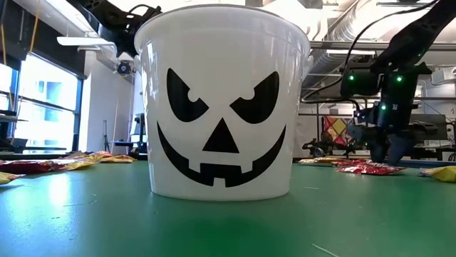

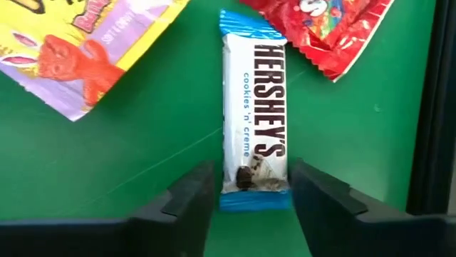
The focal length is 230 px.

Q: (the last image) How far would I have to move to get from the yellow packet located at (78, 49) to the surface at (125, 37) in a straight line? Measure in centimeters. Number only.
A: 1.6
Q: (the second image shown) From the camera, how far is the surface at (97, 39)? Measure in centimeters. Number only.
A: 8.0
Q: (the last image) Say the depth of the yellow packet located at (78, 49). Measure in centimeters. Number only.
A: 7.8
